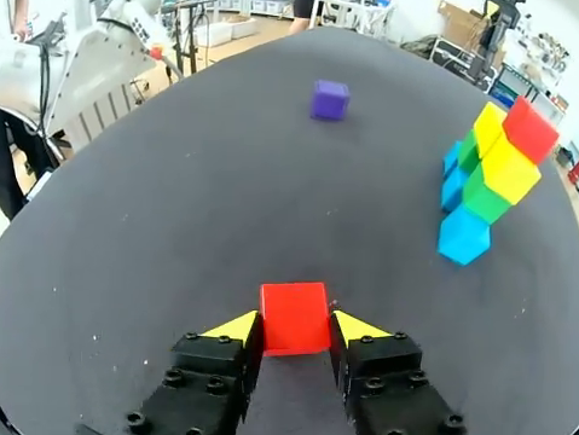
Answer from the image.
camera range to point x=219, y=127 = 22 cm
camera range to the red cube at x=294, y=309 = 10 cm
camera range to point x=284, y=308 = 10 cm
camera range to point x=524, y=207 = 21 cm
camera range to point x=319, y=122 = 24 cm
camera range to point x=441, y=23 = 231 cm
